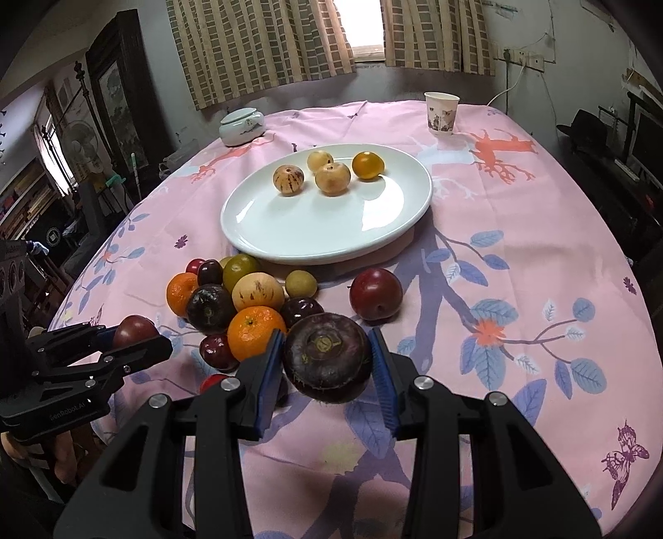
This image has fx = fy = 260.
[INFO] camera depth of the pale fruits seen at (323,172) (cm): 30.3
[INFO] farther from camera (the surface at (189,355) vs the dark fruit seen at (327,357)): surface at (189,355)
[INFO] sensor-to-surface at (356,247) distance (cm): 20.4
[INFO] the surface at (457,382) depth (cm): 14.6
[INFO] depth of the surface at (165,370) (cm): 19.1
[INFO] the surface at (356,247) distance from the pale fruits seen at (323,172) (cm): 14.6
